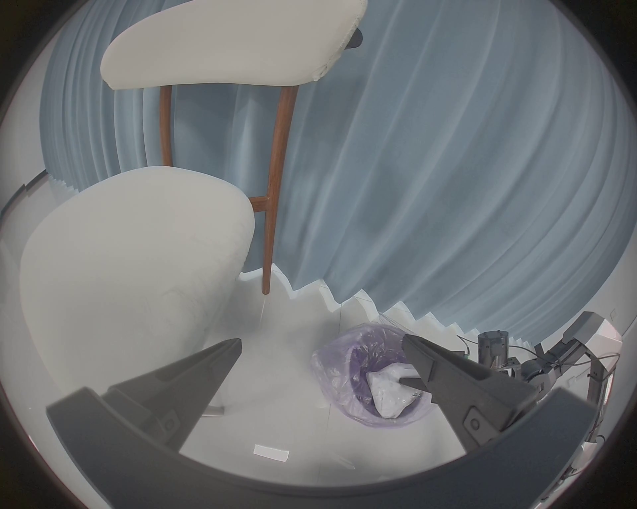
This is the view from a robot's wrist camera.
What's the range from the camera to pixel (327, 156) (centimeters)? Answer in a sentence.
From where the picture was taken, pixel (327, 156) is about 32.7 centimeters away.
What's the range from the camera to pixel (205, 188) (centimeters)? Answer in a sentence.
From where the picture was taken, pixel (205, 188) is about 22.3 centimeters away.
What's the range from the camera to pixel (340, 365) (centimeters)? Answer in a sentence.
From where the picture was taken, pixel (340, 365) is about 29.1 centimeters away.
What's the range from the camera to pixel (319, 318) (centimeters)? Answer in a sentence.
From where the picture was taken, pixel (319, 318) is about 63.2 centimeters away.
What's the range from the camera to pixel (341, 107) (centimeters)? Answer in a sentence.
From where the picture was taken, pixel (341, 107) is about 26.3 centimeters away.
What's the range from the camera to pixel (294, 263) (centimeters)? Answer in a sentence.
From where the picture was taken, pixel (294, 263) is about 53.8 centimeters away.
